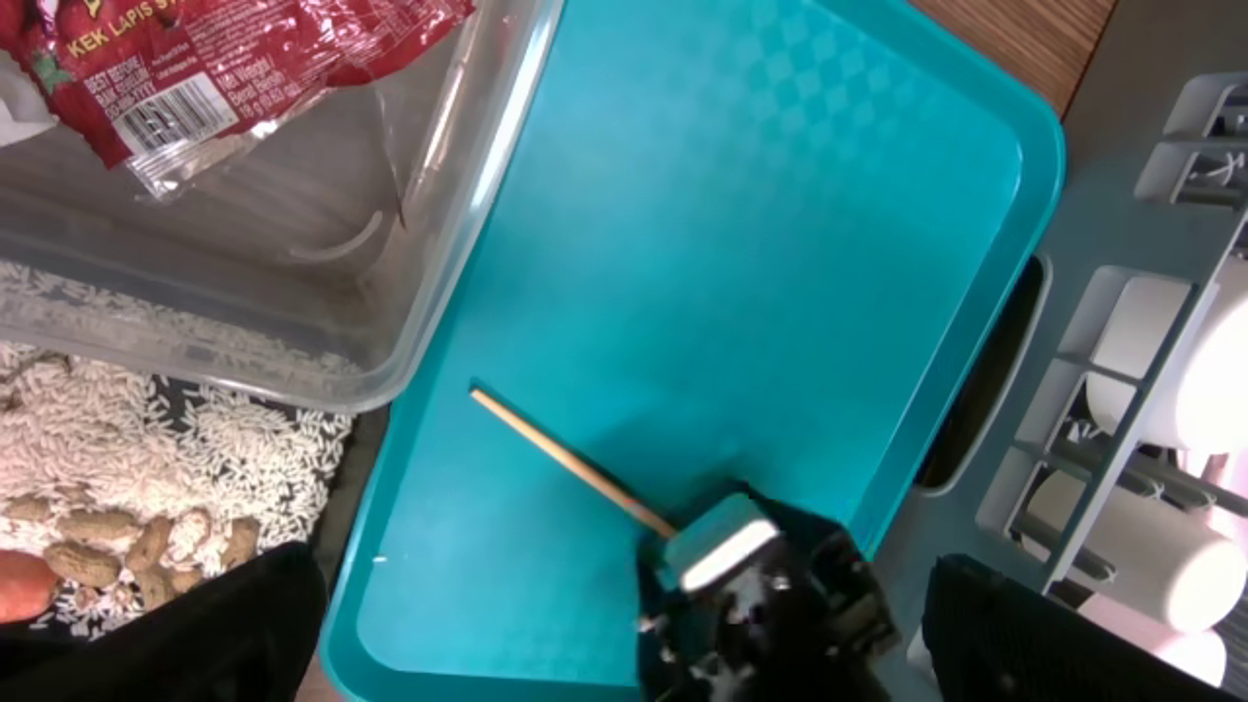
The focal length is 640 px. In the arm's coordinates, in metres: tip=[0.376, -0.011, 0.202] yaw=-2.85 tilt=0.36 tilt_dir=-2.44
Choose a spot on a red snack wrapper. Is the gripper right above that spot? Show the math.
Red snack wrapper: pixel (195, 78)
Spot straight below the gripper: (473, 289)
Gap right in the image ≈ -0.086 m
Gap up in the image ≈ 0.081 m
Image right, in the arm's axes = (cos(yaw), sin(yaw)) = (cos(-2.85), sin(-2.85)) = (-0.958, -0.287)
Image up, in the arm's axes = (-sin(yaw), cos(yaw)) = (0.287, -0.958)
Move = gap right × image right + gap up × image up = -0.086 × (-0.958, -0.287) + 0.081 × (0.287, -0.958) = (0.106, -0.053) m
Target = tip + move = (0.376, -0.011) + (0.106, -0.053) = (0.482, -0.064) m
Length of the move = √(0.106² + (-0.053)²) = 0.119 m
Lined up (within 0.02 m)? 0.119 ≥ 0.02, so no
